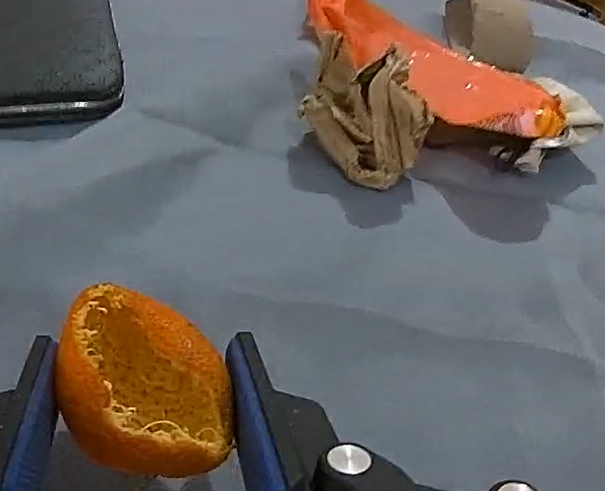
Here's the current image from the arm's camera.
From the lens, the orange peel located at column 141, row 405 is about 4 inches away.
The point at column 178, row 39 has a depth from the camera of 10 inches.
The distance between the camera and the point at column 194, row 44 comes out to 10 inches.
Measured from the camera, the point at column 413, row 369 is 7 inches away.
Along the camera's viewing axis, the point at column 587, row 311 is 8 inches out.
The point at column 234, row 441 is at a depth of 4 inches.
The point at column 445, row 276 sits 8 inches from the camera.
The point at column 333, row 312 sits 7 inches from the camera.
